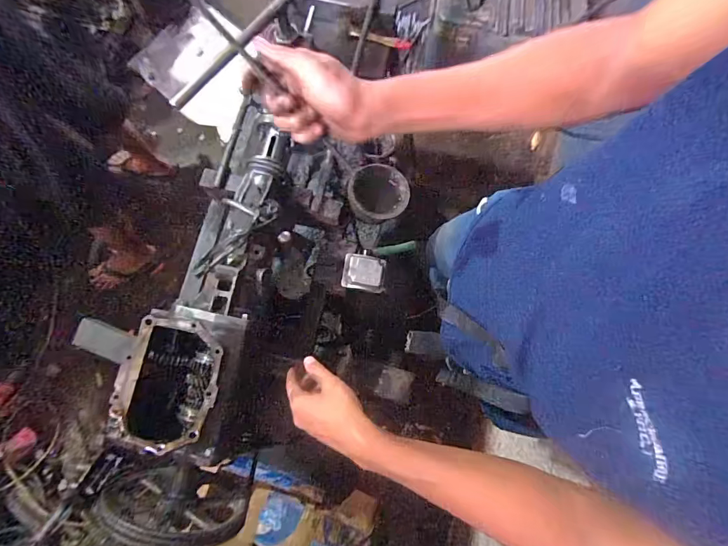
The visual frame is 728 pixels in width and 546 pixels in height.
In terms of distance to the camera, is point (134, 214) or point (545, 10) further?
point (134, 214)

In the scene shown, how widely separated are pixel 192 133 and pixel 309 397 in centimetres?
147.1

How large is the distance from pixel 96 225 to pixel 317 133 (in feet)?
4.608

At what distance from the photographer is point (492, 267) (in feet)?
1.655

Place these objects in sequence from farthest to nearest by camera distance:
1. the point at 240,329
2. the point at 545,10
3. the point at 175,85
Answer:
the point at 175,85 > the point at 545,10 > the point at 240,329

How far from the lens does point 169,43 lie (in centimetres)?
160.1

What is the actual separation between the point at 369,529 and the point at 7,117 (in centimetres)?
177.5

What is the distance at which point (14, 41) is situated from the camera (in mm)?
1215

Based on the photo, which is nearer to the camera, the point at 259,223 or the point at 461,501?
the point at 461,501

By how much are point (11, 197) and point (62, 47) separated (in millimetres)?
553

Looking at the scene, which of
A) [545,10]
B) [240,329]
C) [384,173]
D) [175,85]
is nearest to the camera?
[240,329]

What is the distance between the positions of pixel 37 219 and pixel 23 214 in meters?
0.040

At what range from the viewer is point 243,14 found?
1.731m

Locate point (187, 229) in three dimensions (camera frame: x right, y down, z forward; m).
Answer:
(-0.741, -0.183, 1.589)

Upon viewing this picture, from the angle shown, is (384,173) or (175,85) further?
(175,85)

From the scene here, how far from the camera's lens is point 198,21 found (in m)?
1.646

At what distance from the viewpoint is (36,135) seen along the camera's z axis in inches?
50.24

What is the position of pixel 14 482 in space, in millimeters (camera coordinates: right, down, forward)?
(-1139, 684, 1235)

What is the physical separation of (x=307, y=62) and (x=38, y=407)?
1.604 meters

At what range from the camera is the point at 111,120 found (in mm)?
1441

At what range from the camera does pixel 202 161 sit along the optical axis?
1553 mm

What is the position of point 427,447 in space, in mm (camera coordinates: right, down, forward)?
(65, 180, 391)

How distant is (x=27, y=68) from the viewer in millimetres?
1248
